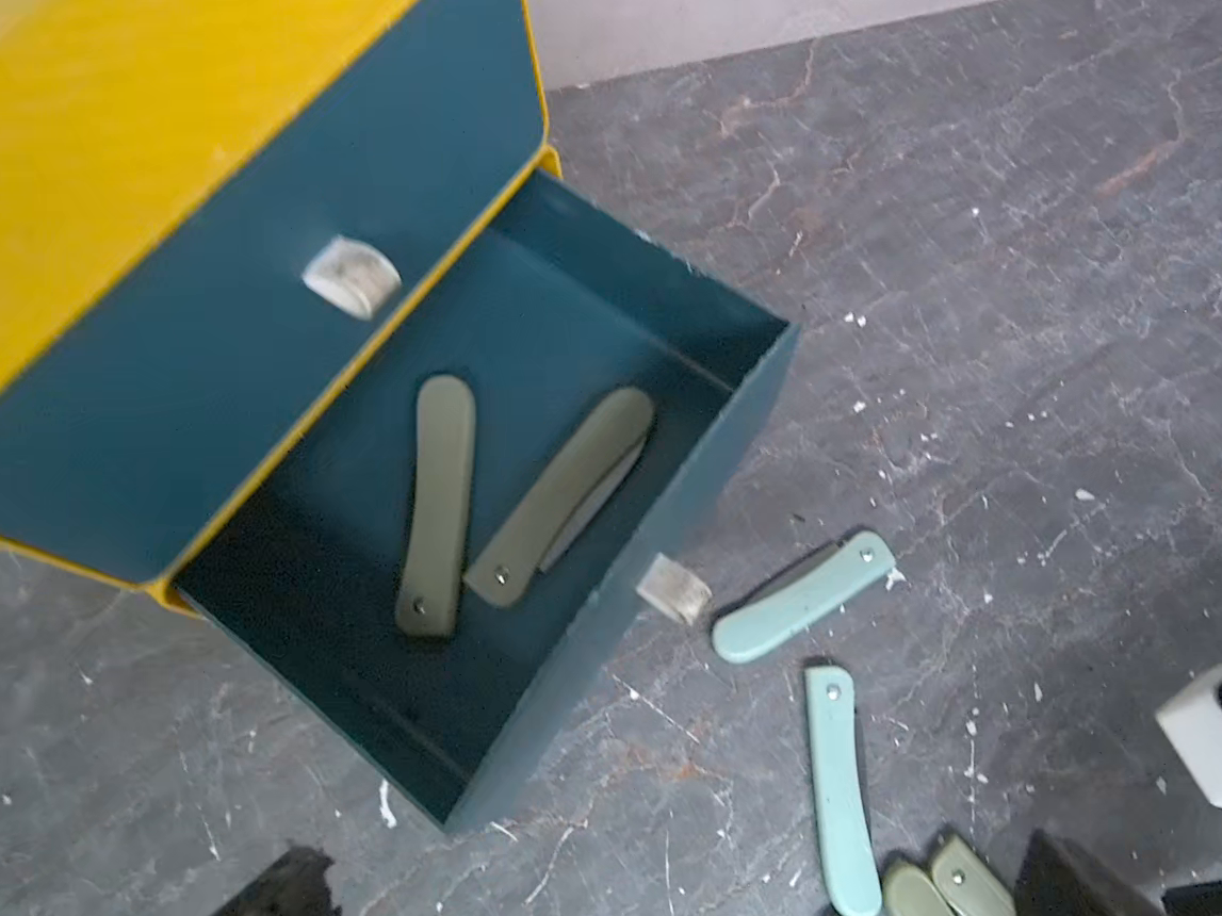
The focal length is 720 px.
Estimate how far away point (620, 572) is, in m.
0.22
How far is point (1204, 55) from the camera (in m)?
0.48
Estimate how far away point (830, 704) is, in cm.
32.3
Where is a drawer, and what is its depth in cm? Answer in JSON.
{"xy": [117, 444], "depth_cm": 16.9}
